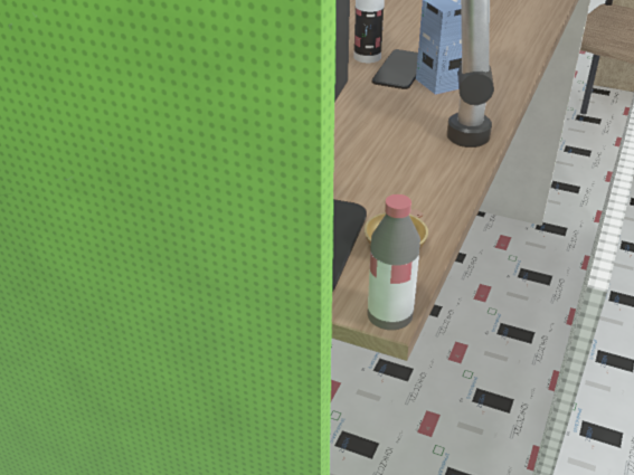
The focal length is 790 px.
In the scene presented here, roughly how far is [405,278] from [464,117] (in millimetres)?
486

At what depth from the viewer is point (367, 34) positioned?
1.589 m

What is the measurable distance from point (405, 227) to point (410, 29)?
96.3 cm

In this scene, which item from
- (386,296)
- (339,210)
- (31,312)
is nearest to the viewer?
(31,312)

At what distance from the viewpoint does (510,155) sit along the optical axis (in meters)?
2.557

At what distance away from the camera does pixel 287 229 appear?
21.10 inches

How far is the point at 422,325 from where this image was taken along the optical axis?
40.63 inches

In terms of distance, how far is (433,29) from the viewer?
4.788 feet

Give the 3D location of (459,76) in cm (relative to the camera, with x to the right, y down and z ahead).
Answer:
(23.7, -26.8, 132.0)

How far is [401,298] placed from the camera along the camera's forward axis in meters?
0.968

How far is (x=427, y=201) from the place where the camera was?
122.7 centimetres

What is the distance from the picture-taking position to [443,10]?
142.2cm

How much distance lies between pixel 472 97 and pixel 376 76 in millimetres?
303

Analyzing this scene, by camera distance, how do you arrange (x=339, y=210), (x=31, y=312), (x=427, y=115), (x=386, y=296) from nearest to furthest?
1. (x=31, y=312)
2. (x=386, y=296)
3. (x=339, y=210)
4. (x=427, y=115)

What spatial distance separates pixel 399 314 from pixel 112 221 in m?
0.471

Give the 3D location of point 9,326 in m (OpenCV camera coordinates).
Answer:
(-0.295, 0.086, 0.756)

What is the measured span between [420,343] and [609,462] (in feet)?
1.887

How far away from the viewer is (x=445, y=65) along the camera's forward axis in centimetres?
148.4

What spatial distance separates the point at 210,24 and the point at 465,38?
0.868 metres

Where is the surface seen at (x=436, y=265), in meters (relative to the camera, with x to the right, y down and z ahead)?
(0.167, 0.039, 1.102)

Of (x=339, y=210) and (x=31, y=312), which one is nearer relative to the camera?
(x=31, y=312)

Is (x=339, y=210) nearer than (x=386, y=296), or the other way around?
(x=386, y=296)
